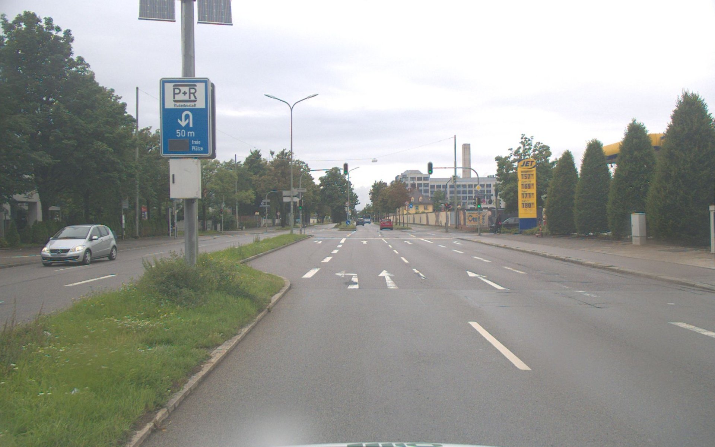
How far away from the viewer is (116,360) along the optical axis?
5073 mm

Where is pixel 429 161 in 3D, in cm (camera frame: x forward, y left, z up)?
(5246, -579, 481)

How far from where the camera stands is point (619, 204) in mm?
30478

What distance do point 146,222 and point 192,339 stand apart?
50.6 meters

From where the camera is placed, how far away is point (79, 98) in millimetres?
38391

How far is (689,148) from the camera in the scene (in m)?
25.1

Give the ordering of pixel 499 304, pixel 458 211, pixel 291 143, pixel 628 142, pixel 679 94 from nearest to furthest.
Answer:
pixel 499 304 < pixel 679 94 < pixel 628 142 < pixel 291 143 < pixel 458 211

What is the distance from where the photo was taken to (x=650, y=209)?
87.0ft

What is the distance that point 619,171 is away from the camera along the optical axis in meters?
30.6

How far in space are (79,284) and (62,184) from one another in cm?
2663

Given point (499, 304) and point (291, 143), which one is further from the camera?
point (291, 143)

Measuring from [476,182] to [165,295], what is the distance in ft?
148

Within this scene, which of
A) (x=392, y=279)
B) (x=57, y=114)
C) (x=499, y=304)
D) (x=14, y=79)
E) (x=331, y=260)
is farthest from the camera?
(x=14, y=79)

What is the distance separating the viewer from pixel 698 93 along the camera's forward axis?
85.4 feet

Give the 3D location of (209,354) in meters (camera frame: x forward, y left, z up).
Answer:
(6.26, 1.60, -1.33)

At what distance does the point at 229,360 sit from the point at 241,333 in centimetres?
114

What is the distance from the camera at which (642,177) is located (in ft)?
98.2

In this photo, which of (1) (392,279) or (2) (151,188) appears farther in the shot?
(2) (151,188)

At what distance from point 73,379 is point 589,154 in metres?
34.6

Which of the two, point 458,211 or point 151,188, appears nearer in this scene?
point 151,188

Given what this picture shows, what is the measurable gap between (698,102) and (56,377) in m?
27.5

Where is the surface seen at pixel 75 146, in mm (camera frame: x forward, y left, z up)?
(35067, 16812, 4063)

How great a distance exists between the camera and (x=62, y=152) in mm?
35687
